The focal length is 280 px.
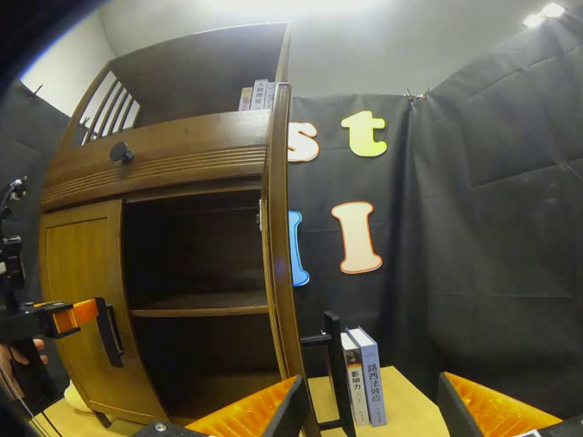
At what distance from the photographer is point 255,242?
2.575 ft

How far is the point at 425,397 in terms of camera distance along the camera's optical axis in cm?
51.9

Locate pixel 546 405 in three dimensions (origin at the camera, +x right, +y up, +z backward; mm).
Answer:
(558, -492, -286)

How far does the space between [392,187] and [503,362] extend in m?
0.92

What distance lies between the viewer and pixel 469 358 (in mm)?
581

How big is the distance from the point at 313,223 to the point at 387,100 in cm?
83.5

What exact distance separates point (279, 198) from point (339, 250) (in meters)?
0.99

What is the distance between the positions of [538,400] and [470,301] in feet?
1.29

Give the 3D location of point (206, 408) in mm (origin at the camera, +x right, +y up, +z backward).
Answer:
(-242, -474, -487)

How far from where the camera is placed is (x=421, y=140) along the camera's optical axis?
1.08 meters

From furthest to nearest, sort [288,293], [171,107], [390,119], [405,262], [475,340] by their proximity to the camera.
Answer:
[390,119]
[405,262]
[171,107]
[475,340]
[288,293]

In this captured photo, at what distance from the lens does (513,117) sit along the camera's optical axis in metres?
0.57

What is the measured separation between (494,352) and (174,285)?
3.092 feet

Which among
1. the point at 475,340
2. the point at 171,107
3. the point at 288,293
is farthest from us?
the point at 171,107

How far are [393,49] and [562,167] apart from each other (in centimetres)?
146.0

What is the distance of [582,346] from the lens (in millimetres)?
269

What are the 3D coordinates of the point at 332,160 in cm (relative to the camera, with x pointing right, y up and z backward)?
(17.2, 30.1, -122.8)

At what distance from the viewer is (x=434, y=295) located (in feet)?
2.62

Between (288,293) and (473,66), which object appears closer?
(288,293)

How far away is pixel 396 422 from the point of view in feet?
1.44

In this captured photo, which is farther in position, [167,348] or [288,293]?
[167,348]

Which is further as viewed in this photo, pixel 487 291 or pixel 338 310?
pixel 338 310

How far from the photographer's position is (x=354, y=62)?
139.0 cm
